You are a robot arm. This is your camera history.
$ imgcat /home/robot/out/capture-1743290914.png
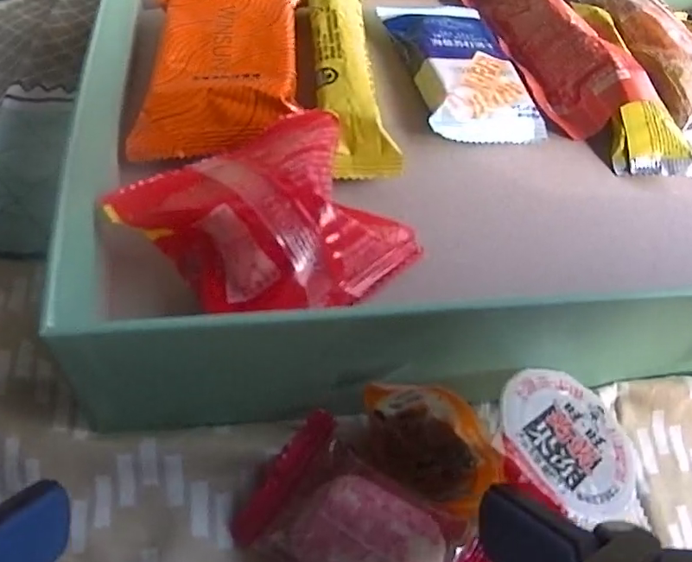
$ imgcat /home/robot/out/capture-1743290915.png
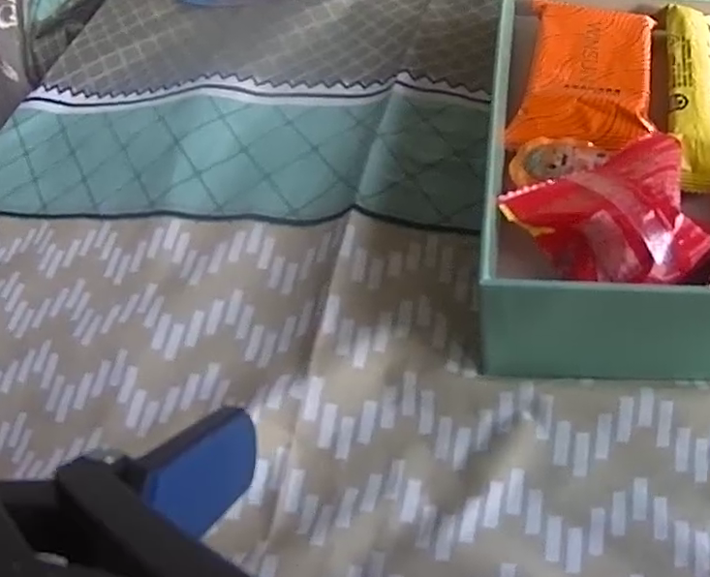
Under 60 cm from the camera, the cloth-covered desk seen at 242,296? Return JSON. {"answer": true}
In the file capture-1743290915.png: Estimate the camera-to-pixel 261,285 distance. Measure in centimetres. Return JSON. {"answer_cm": 29.9}
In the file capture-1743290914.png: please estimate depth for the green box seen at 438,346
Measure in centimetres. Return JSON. {"answer_cm": 15.6}
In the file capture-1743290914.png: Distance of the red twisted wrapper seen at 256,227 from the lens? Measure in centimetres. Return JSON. {"answer_cm": 17.5}
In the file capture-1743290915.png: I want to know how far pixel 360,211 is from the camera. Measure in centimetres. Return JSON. {"answer_cm": 30.3}
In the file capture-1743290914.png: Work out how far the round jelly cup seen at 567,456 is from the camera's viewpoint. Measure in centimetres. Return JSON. {"answer_cm": 15.8}
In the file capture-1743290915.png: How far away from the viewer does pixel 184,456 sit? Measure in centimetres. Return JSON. {"answer_cm": 11.5}
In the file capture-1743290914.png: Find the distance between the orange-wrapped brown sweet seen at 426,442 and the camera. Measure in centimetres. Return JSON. {"answer_cm": 16.0}
